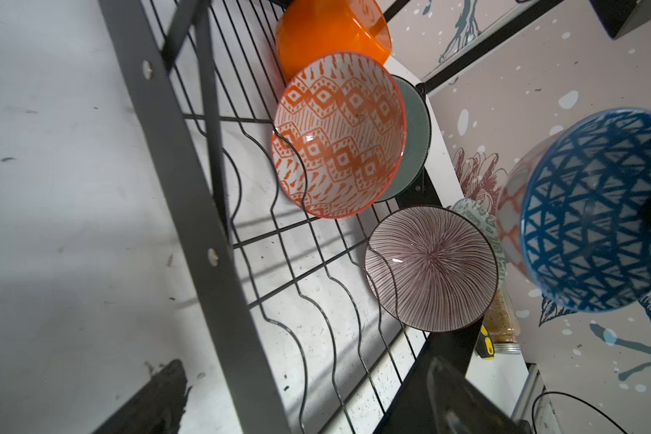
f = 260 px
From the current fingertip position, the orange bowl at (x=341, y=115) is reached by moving 0.036 meters right, 0.064 meters up and 0.192 meters forward.
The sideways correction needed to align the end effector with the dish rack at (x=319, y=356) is 0.012 meters right.
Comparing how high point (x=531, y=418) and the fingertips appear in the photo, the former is lower.
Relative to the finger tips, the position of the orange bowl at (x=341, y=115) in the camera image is higher.
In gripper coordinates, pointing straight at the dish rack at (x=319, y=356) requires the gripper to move down.
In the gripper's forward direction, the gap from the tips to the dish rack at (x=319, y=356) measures 0.080 meters.
